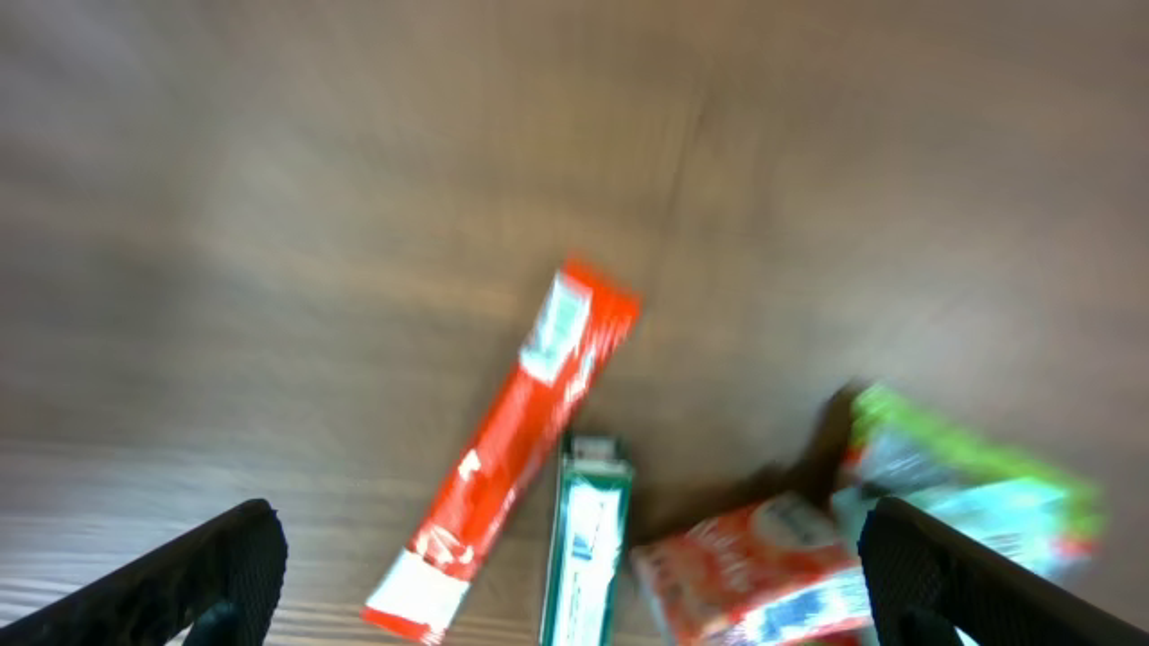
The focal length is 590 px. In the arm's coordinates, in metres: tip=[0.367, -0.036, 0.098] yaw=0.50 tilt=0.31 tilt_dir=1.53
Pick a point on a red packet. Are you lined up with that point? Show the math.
Red packet: pixel (587, 314)
Spot straight below the gripper: (519, 353)
Error right in the image: about 0.025 m
Error up in the image: about 0.015 m
Image right, in the arm's axes = (cos(yaw), sin(yaw)) = (cos(0.50), sin(0.50)) = (0.878, 0.479)
Image up, in the arm's axes = (-sin(yaw), cos(yaw)) = (-0.479, 0.878)
Move = error right * image right + error up * image up = 0.025 * (0.878, 0.479) + 0.015 * (-0.479, 0.878) = (0.015, 0.025) m
Target = tip + move = (0.367, -0.036) + (0.015, 0.025) = (0.382, -0.011) m
Distance to move = sqrt(0.015^2 + 0.025^2) = 0.029 m
Lined up (within 0.02 m)? 0.029 >= 0.02, so no
